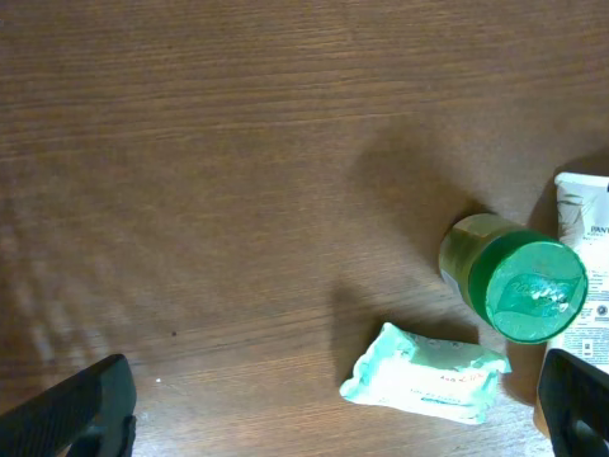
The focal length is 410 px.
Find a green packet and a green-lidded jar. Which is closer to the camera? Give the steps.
Green packet: pixel (421, 375), depth ~ 29.9 cm
Green-lidded jar: pixel (514, 273), depth ~ 23.9 cm
Comparison: 23.9 < 29.9
Closer to the camera: green-lidded jar
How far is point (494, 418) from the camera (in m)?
0.361
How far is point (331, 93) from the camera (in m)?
0.287
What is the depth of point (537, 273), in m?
0.240
